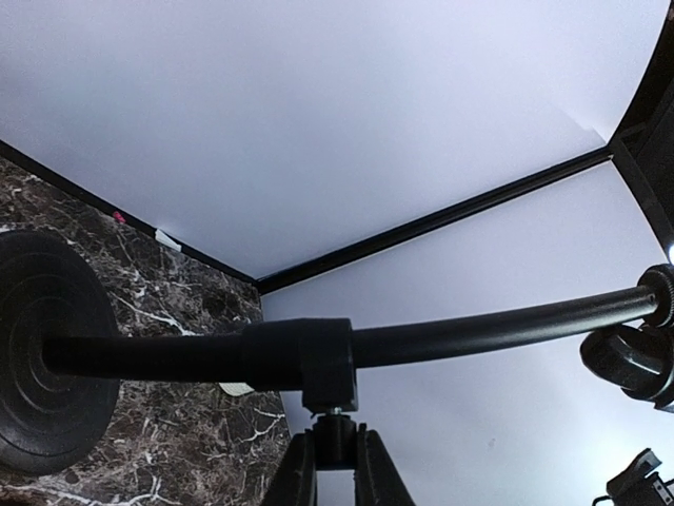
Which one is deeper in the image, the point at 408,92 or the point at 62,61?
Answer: point at 408,92
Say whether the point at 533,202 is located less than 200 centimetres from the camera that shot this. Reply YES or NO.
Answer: YES
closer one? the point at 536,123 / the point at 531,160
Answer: point at 536,123
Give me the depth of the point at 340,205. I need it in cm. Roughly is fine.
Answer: 66
